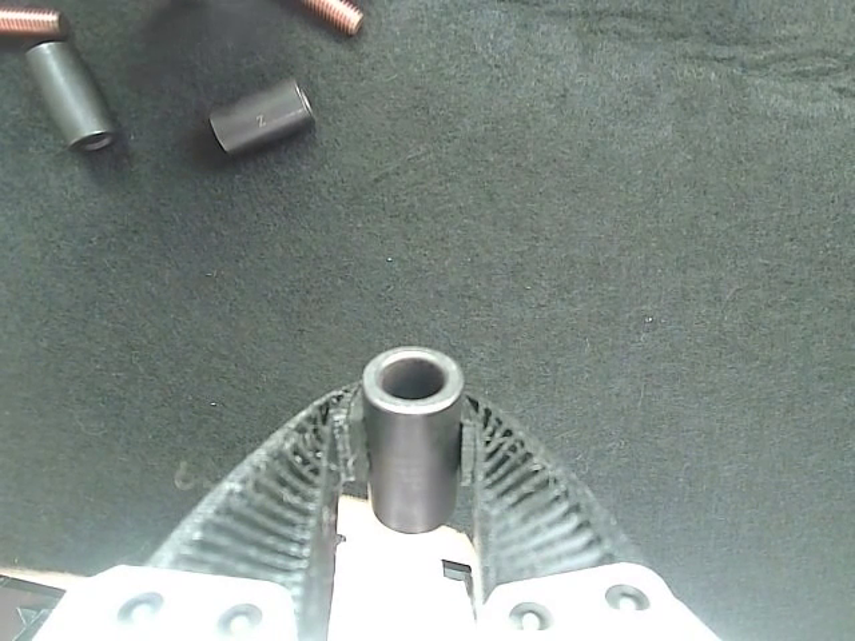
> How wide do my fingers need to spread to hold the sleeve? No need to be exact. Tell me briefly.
The span of the sleeve from edge to edge is 2 cm.
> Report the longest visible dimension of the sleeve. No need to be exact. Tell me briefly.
The overall length of the sleeve works out to 4 cm.
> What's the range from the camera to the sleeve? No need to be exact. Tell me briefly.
The range from the camera to the sleeve is 12 cm.
